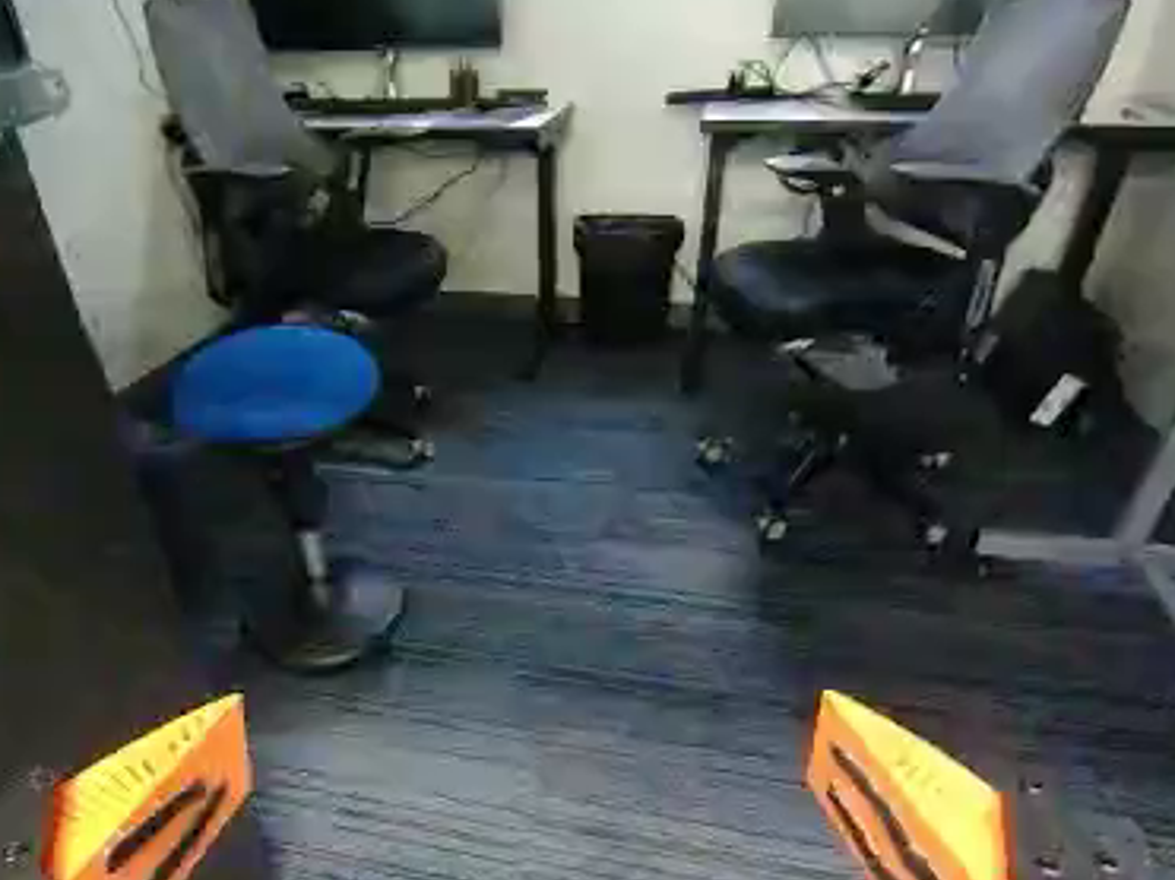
| the black bin located at [628, 273] width (real) | 1 foot |
| the black bin located at [628, 273] → the blue-topped stool located at [277, 387] length | 6 feet |
| the blue-topped stool located at [277, 387] depth from viewpoint | 4 feet |
| the black bin located at [628, 273] z-depth | 8 feet |
